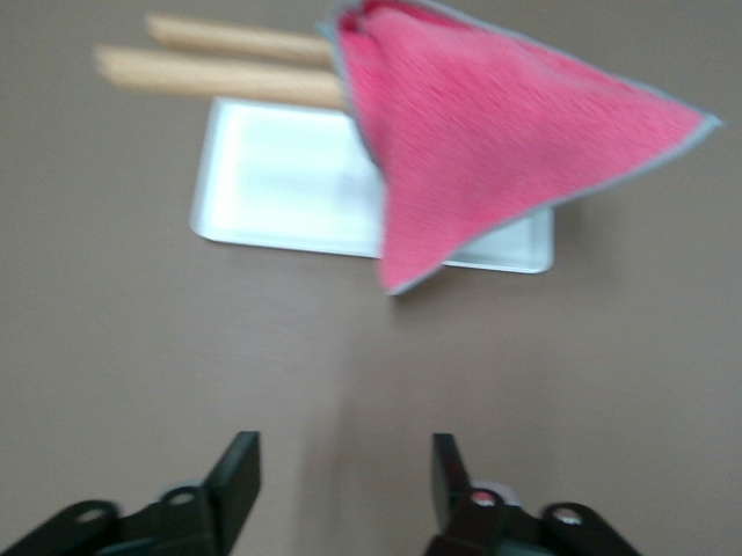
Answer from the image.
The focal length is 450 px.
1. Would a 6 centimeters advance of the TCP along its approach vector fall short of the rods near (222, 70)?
no
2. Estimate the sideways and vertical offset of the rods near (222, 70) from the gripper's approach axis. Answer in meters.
Shift 0.051 meters left and 0.146 meters up.
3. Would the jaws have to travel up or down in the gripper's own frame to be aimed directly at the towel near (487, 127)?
It's up.
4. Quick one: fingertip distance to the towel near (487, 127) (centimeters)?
14.1 centimeters in a straight line.
